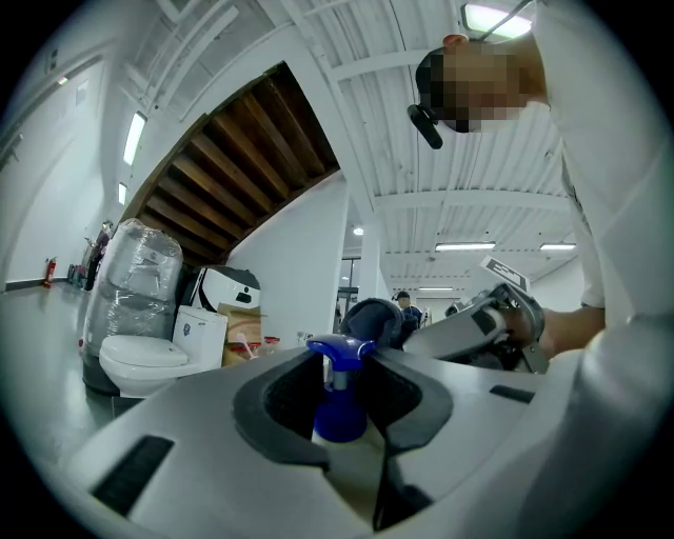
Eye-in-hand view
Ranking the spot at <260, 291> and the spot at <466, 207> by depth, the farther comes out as the spot at <466, 207>.
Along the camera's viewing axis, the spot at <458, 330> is 0.09 metres out.
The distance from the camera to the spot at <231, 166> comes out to 1.25 metres.
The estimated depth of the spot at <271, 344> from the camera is 1.15 metres.
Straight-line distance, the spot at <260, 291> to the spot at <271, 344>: 0.64 metres.
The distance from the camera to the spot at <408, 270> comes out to 4.52 metres.
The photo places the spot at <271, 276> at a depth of 1.61 metres.
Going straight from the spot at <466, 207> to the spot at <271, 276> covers 2.99 metres.
